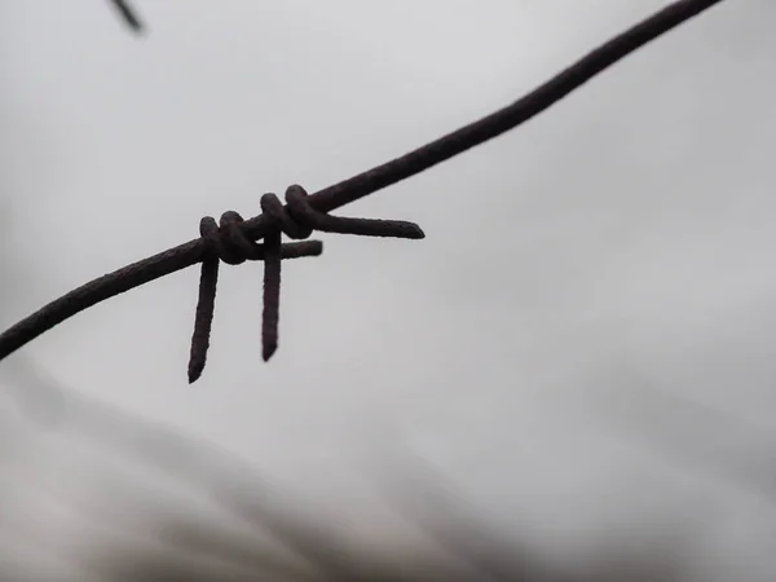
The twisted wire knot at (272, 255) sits sixteen centimetres from the camera.
